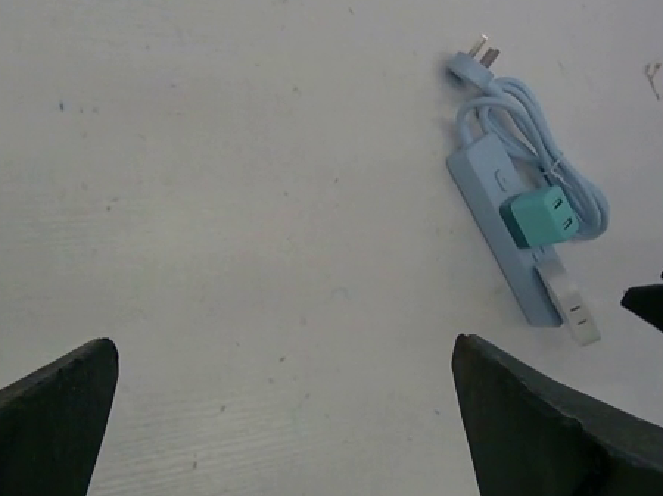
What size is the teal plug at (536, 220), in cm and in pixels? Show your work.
Real size ≈ 4.9 cm
Edges: (511, 233), (569, 204)
Size in pixels = √((569 − 511)² + (233 − 204)²) = 65 px
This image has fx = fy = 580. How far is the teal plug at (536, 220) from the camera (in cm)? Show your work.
Depth = focal length × real size / size in pixels = 580 × 4.9 / 65 = 43.7 cm
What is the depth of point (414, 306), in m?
0.441
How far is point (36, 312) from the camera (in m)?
0.306
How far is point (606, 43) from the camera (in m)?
0.627
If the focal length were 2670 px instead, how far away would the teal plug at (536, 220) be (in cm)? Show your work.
Depth = focal length × real size / size in pixels = 2670 × 4.9 / 65 = 201.3 cm
